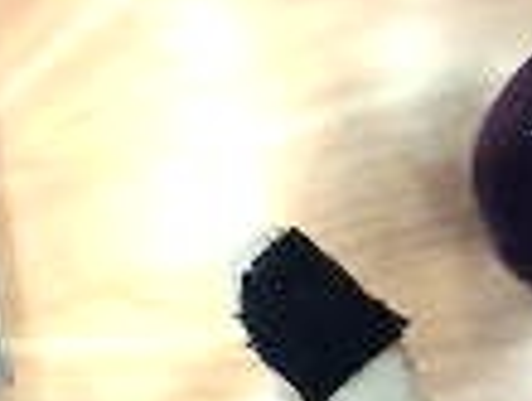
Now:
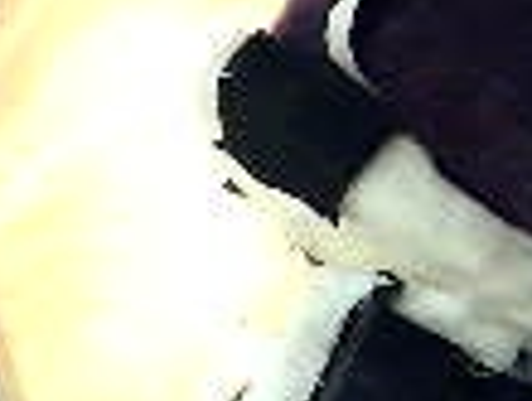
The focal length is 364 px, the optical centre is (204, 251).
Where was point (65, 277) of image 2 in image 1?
[90, 137]
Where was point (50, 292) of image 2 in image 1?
[70, 156]
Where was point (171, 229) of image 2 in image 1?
[229, 70]
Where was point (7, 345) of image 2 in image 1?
[9, 225]
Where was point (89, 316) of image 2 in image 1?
[111, 179]
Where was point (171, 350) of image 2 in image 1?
[205, 212]
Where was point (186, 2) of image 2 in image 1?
out of view
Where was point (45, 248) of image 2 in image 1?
[73, 108]
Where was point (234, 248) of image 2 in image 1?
[303, 88]
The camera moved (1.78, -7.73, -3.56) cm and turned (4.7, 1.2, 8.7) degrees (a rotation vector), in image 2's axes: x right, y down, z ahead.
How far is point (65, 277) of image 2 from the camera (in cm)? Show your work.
Match in image 1: (90, 137)
Lens distortion: too large to triangulate
Depth ≈ 31.8 cm
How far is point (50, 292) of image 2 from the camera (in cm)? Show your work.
Match in image 1: (70, 156)
Lens distortion: too large to triangulate
Depth ≈ 33.3 cm
